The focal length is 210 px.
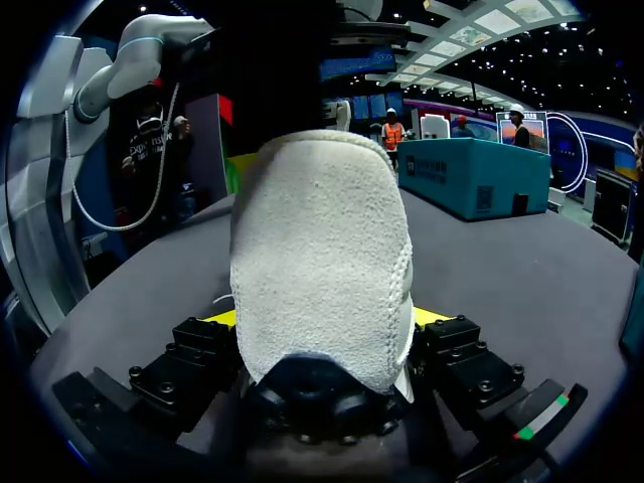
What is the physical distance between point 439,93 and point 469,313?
25.602 feet

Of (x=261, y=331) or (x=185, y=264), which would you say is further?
(x=185, y=264)

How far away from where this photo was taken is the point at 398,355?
2.44 inches

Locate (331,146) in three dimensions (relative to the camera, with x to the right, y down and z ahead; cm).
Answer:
(0.2, -2.7, 6.4)

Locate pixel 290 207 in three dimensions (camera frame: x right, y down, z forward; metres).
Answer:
(-0.011, -0.007, 0.064)

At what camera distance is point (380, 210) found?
6.4 cm

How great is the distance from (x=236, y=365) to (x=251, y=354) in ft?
0.079

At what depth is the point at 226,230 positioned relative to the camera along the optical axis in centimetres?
37.8

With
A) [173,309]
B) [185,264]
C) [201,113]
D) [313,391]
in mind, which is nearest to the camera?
[313,391]

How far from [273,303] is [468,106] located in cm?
835.0

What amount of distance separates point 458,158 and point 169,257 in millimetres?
515

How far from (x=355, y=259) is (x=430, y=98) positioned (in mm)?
7640

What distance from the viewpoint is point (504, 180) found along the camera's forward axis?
27.7 centimetres

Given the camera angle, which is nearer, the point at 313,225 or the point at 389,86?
the point at 313,225

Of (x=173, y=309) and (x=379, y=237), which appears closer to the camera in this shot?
(x=379, y=237)

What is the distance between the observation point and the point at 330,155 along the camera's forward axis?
0.064 m

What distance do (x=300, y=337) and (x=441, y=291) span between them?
0.156 metres

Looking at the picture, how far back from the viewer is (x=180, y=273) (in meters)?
0.231

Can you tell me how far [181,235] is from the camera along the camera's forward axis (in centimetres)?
37.4

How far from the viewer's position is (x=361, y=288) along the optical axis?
6.0 cm

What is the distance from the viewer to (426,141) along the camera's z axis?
41.2 centimetres

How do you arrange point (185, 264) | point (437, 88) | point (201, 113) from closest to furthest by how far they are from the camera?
point (185, 264), point (201, 113), point (437, 88)

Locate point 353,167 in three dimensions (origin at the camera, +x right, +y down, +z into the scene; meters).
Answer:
(0.008, -0.020, 0.064)
